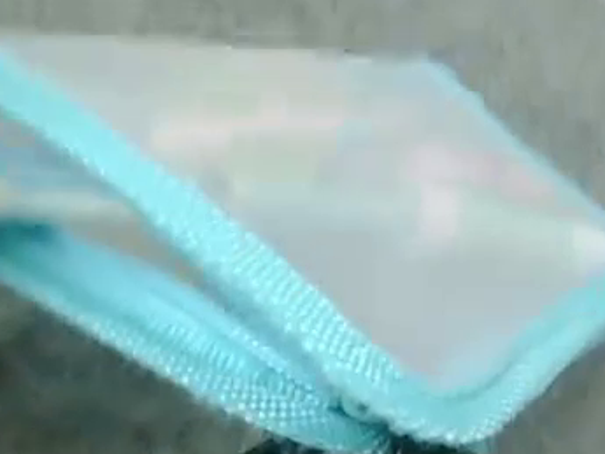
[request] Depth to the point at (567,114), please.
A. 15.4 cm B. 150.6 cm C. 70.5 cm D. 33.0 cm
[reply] D. 33.0 cm
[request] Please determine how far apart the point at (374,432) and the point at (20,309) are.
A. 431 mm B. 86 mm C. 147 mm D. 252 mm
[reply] C. 147 mm
